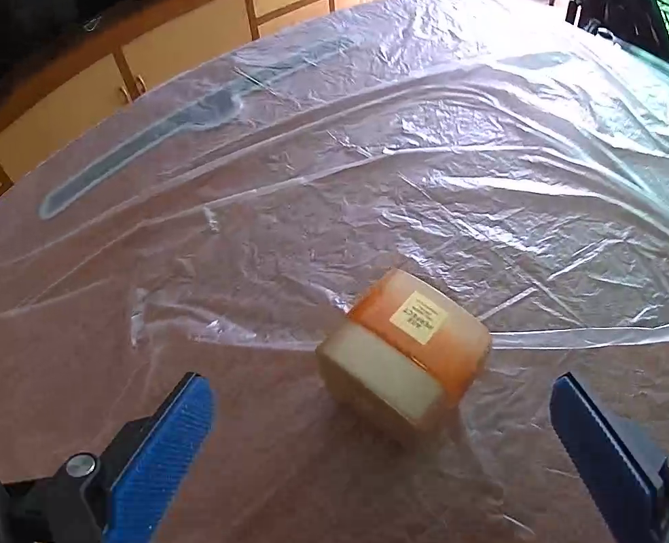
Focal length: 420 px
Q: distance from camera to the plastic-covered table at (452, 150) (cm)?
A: 21.3 cm from the camera.
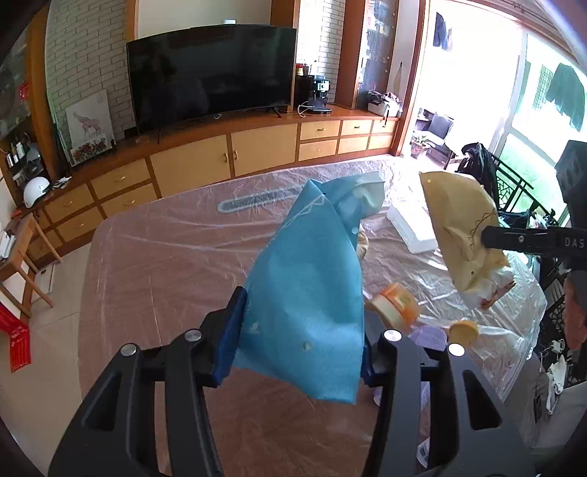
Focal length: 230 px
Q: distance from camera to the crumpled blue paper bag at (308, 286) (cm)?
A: 8.3 cm from the camera.
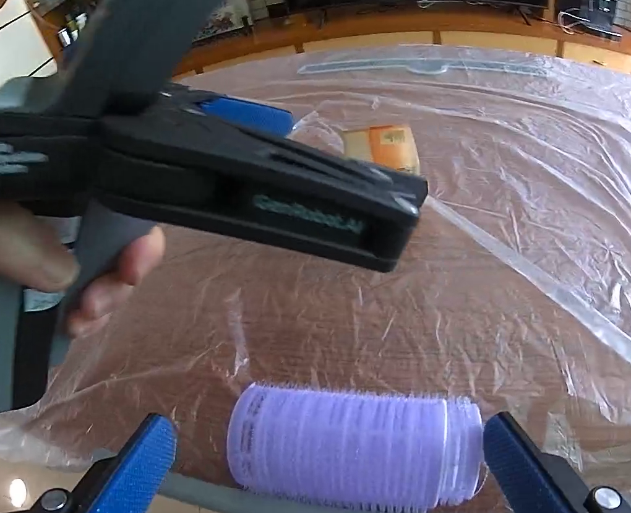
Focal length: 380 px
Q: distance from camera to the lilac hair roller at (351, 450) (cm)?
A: 10.0 cm from the camera.
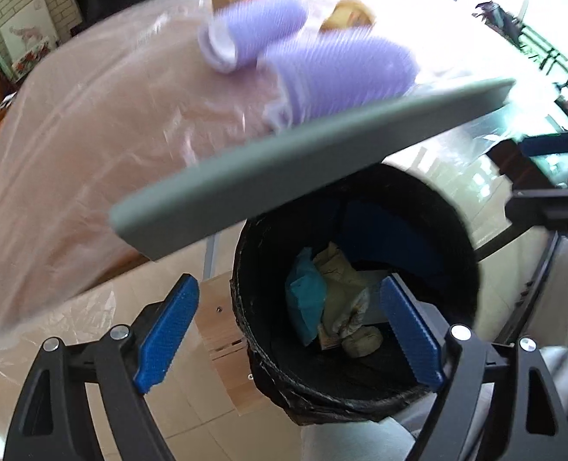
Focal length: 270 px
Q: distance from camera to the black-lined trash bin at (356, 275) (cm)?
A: 33.1 cm from the camera.
